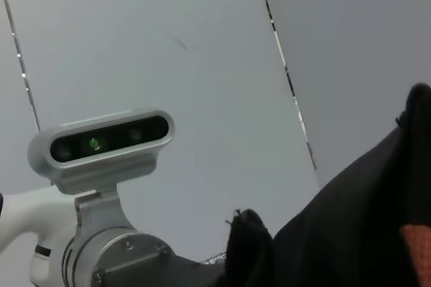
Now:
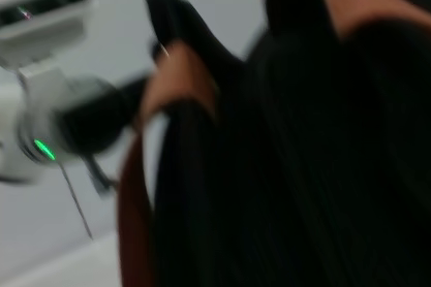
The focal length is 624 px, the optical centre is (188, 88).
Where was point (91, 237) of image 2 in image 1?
out of view
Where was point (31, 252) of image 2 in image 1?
out of view
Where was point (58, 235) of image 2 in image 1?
out of view
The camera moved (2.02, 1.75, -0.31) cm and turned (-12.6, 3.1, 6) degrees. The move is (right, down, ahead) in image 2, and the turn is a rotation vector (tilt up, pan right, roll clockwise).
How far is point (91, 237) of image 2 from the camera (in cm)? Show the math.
Match in image 1: out of view, so can't triangulate
Depth by eye ≈ 92.5 cm
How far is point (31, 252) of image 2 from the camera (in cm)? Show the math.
Match in image 1: out of view, so can't triangulate
Depth by eye ≈ 89.9 cm
